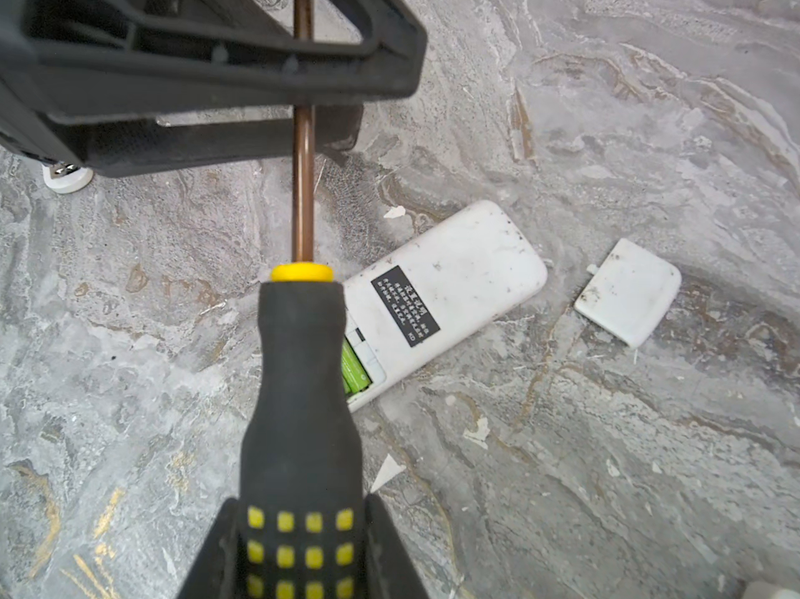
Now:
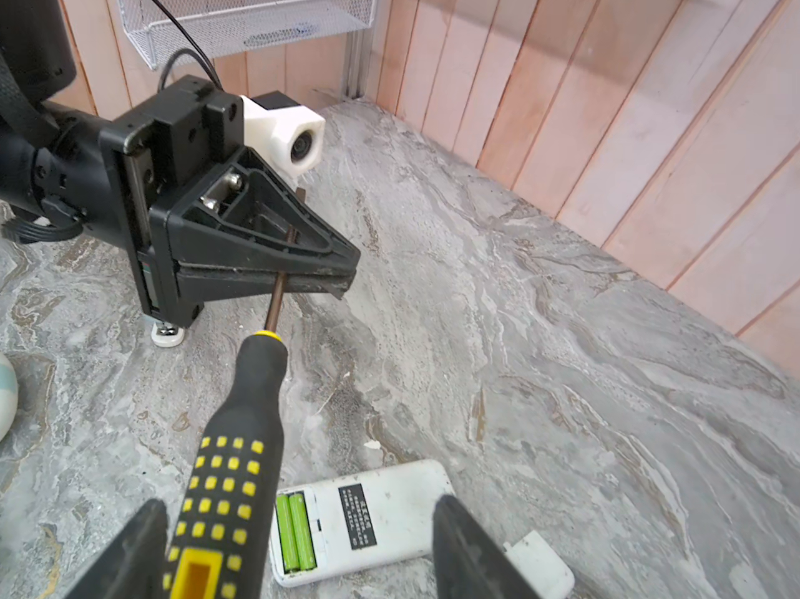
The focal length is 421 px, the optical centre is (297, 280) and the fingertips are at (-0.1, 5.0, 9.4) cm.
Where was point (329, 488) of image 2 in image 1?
[359, 287]
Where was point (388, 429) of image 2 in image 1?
[409, 185]
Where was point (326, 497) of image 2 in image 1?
[358, 299]
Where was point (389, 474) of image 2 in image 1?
[431, 240]
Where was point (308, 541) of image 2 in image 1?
[353, 359]
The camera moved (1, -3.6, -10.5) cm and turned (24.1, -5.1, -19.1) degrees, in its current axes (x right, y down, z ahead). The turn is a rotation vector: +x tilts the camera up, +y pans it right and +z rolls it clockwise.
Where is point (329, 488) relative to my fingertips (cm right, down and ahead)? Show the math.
Same point in image 1: (359, 287)
Lens distortion: small
Corrected for the turn = (359, 287) rotated by (-24.1, 5.1, 19.1) degrees = (368, 506)
Parallax in x = 368 - 329 = 39 px
Pixels from centre = 368 - 297 = 71 px
Depth = (focal length · move right - pixels from centre · move ahead) / parallax = (421 · 1 - 71 · (-10.5)) / 39 = (421 - (-745.5)) / 39 = 1166.5 / 39 = 29.9 cm
Right of the camera ≈ 2.3 cm
Down from the camera ≈ 14.0 cm
Offset = (right, down, depth) - fingertips = (2.3, 14.0, 29.9) - (-0.1, 5.0, 9.4) = (2.4, 9.0, 20.5) cm
Would closing now pinch that exact spot? no
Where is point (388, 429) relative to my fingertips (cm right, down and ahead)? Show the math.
Same point in image 1: (409, 185)
Lens distortion: small
Corrected for the turn = (409, 185) rotated by (-24.1, 5.1, 19.1) degrees = (448, 412)
Parallax in x = 448 - 388 = 60 px
Pixels from centre = 448 - 297 = 151 px
Depth = (focal length · move right - pixels from centre · move ahead) / parallax = (421 · 1 - 151 · (-10.5)) / 60 = (421 - (-1585.5)) / 60 = 2006.5 / 60 = 33.4 cm
Right of the camera ≈ 7.3 cm
Down from the camera ≈ 11.1 cm
Offset = (right, down, depth) - fingertips = (7.3, 11.1, 33.4) - (-0.1, 5.0, 9.4) = (7.4, 6.1, 24.0) cm
Would closing now pinch that exact spot? no
